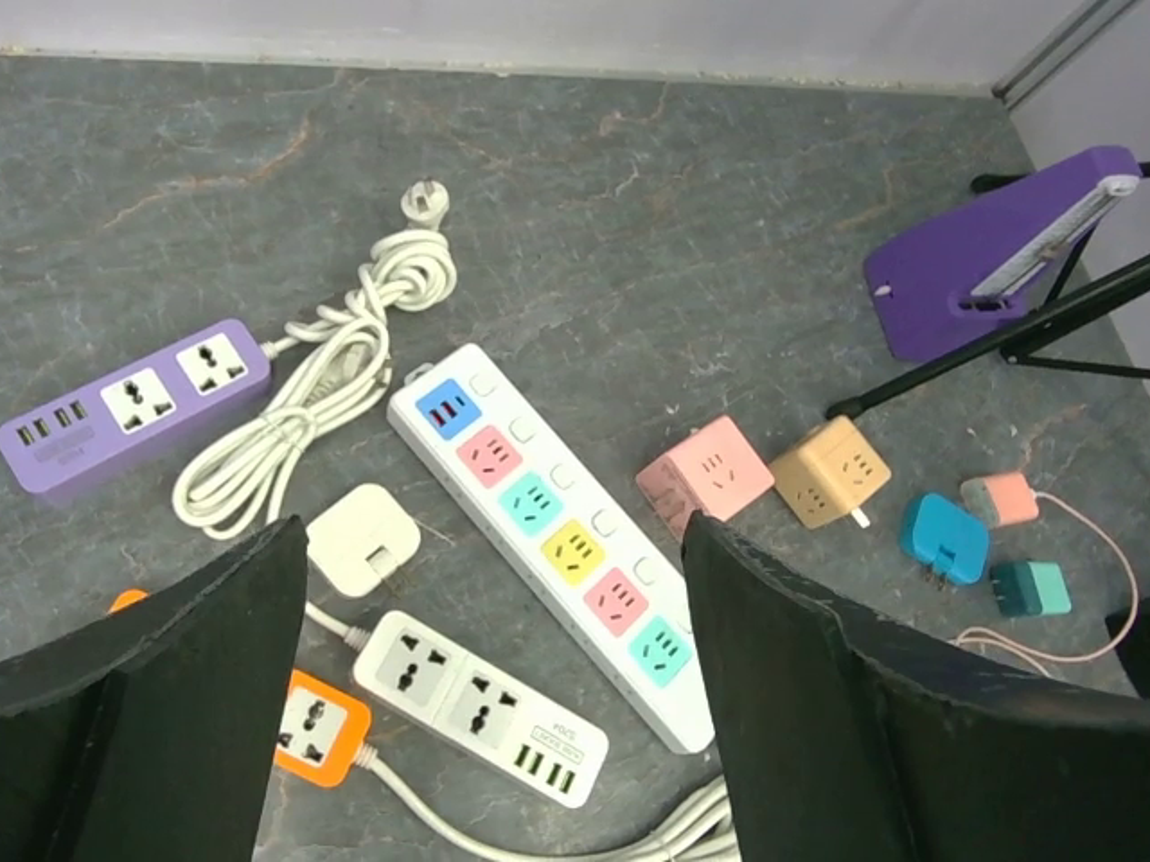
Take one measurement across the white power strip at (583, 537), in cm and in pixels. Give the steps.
Physical span ≈ 7.9 cm
Opposite edges: (530, 584), (618, 508)
Apparent span = √((618 - 530)² + (584 - 508)²) = 116 px
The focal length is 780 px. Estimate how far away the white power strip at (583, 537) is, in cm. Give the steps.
Distance = focal length · physical span / apparent span = 780 · 7.9 / 116 = 53.1 cm
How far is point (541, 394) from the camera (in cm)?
57.8
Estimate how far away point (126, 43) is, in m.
0.595
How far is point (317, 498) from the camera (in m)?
0.509
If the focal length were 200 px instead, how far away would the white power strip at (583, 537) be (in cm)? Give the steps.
Distance = focal length · physical span / apparent span = 200 · 7.9 / 116 = 13.6 cm
